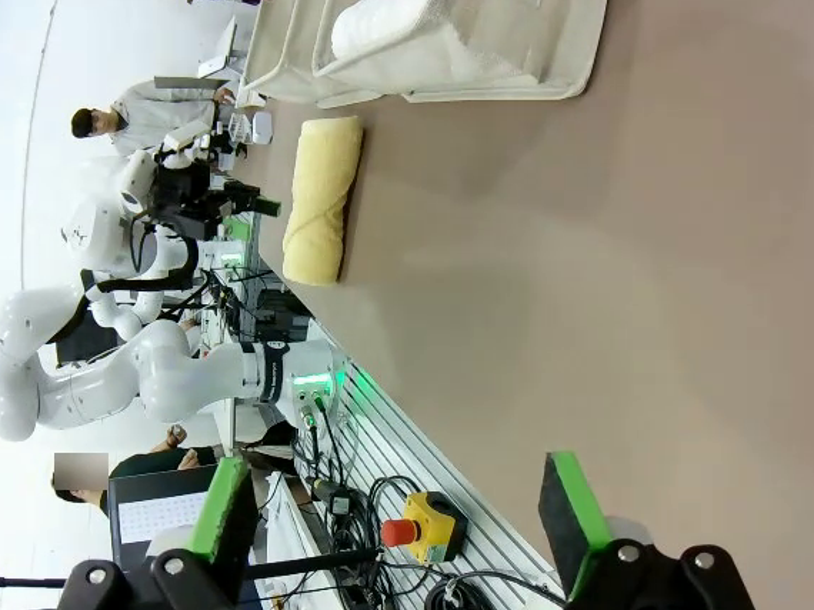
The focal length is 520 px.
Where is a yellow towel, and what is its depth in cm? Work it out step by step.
Location: (329, 142)
Edges: (306, 284), (333, 119)
Apparent size = √((333 - 306)² + (284 - 119)²) = 167 px
Real size ≈ 21.3 cm
Depth = focal length · real size / apparent size = 520 · 21.3 / 167 = 66.3 cm
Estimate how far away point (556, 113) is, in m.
0.347
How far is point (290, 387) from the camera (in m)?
1.022
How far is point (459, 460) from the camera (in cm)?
44.6
